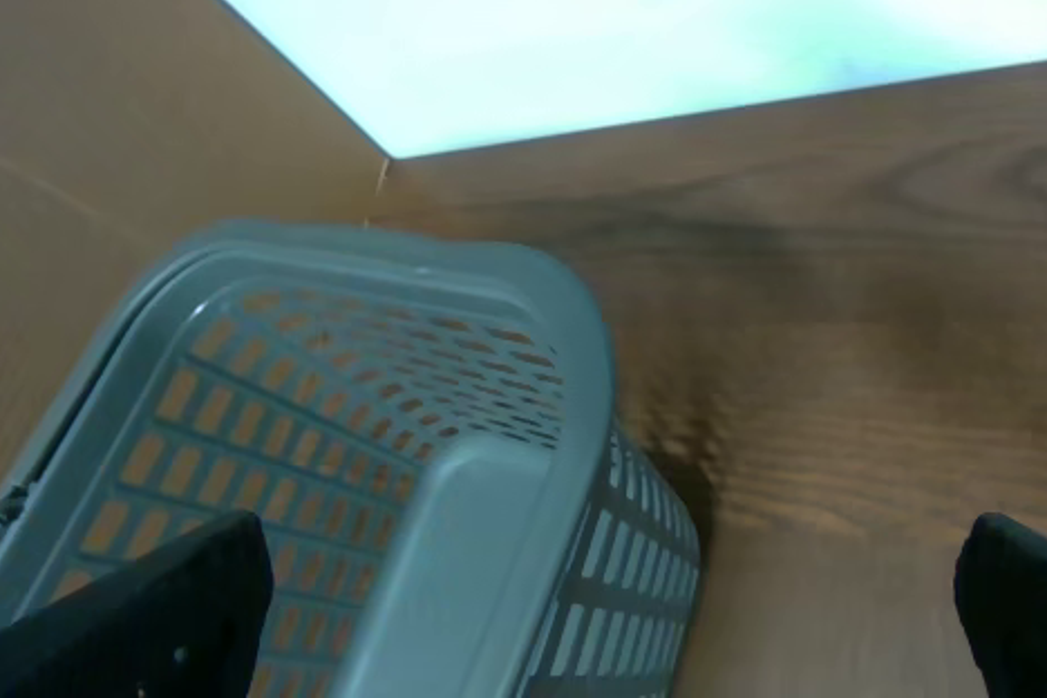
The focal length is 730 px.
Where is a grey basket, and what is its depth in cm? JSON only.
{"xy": [381, 477], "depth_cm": 52.0}
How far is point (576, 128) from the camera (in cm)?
70.3
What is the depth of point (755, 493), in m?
0.477
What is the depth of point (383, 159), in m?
0.796
